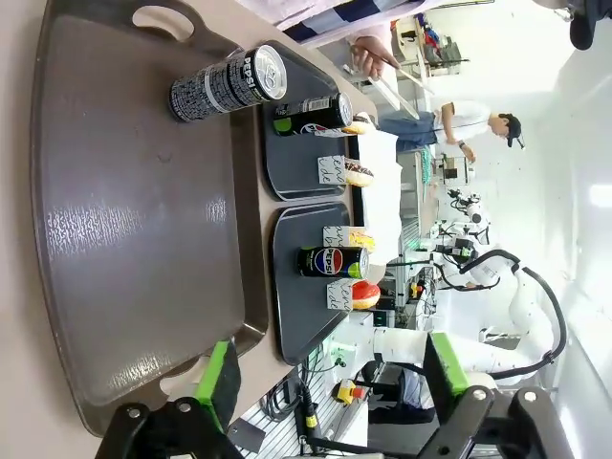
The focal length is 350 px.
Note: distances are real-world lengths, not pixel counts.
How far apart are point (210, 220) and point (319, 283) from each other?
327 mm

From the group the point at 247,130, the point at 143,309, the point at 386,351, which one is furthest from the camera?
the point at 386,351

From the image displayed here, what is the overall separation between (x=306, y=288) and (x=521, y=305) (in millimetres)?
780

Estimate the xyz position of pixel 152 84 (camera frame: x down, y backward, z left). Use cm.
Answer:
(-15.1, -30.4, 15.5)

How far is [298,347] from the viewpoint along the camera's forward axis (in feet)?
1.921

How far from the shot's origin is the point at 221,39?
0.374 meters

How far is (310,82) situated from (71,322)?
59.1cm

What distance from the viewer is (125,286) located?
28.2cm

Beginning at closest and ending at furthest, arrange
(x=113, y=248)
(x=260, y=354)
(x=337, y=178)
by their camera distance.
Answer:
(x=113, y=248) < (x=260, y=354) < (x=337, y=178)

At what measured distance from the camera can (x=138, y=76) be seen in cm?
28.6

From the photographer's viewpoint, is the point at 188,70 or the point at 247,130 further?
the point at 247,130

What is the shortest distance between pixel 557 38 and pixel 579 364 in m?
3.457

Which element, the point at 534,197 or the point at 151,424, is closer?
the point at 151,424

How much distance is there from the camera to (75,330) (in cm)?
23.1

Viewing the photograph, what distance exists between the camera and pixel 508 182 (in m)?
3.648

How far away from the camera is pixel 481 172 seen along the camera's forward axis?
149.49 inches

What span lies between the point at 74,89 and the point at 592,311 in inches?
148.35

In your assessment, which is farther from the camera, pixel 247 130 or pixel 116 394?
pixel 247 130

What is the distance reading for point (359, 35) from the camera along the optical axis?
2.183 feet

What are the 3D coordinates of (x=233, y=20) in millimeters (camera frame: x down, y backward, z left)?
(-305, -423, 103)

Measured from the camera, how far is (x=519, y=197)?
3604 mm

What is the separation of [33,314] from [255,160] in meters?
0.344

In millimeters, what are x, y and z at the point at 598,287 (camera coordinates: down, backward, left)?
(497, -2394, -2742)
